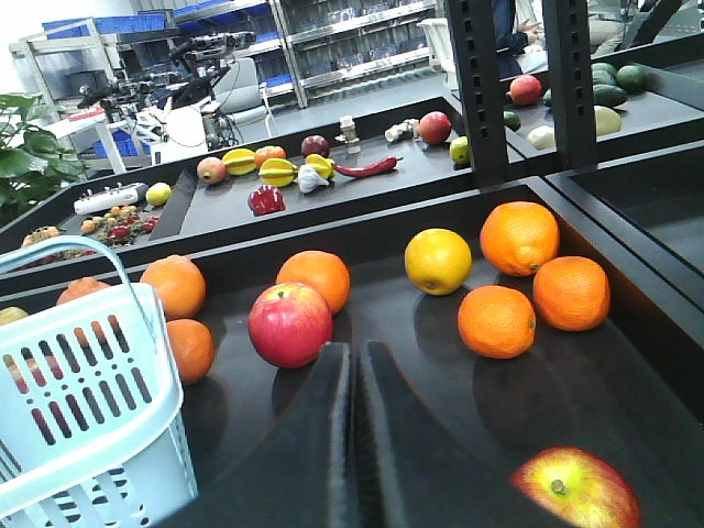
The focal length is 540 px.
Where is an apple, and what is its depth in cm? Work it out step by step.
Position in the image: (289, 323)
Edges: (271, 287), (309, 362)
Size in the image = √((309 − 271)² + (362 − 287)²) = 84 px
Physical size ≈ 9.6 cm
Distance from the camera = focal length × physical size ÷ size in the image = 540 × 9.6 ÷ 84 = 61.7 cm
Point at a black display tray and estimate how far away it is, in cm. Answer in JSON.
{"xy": [587, 389], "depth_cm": 48.7}
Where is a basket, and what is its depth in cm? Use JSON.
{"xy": [94, 450], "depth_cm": 32.5}
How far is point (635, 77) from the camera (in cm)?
135.1
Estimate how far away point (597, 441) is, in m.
0.43
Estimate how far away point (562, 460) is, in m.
0.33
